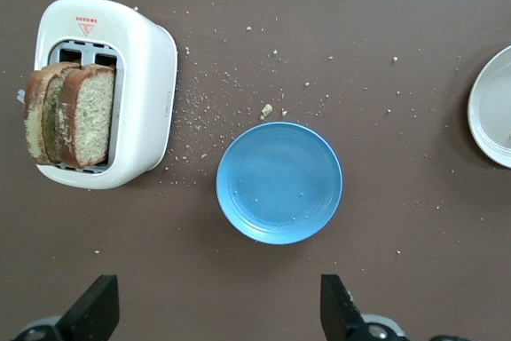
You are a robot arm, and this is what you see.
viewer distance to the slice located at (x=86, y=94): 34 cm
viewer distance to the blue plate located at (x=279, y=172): 56 cm
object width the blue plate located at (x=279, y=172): 20 cm
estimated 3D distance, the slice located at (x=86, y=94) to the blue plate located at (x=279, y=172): 32 cm
